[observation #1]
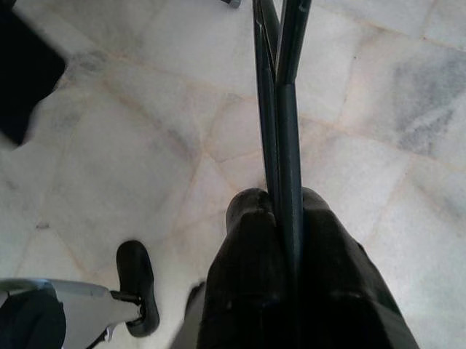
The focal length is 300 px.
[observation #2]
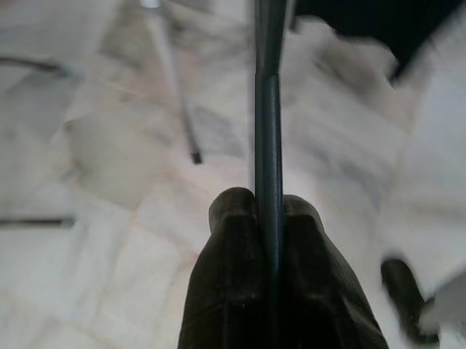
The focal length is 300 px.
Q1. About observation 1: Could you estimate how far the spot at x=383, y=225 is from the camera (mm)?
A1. 633 millimetres

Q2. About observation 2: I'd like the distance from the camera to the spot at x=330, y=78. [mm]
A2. 855 millimetres

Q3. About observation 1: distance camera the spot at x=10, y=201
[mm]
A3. 659 millimetres

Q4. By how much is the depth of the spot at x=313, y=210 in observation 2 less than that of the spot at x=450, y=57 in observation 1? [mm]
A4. 580 millimetres

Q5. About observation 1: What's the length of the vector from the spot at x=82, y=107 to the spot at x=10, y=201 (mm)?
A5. 265 millimetres

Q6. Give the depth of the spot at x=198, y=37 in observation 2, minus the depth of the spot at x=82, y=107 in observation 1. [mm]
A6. 233 millimetres

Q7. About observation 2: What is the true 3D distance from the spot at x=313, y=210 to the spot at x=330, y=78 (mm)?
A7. 861 millimetres

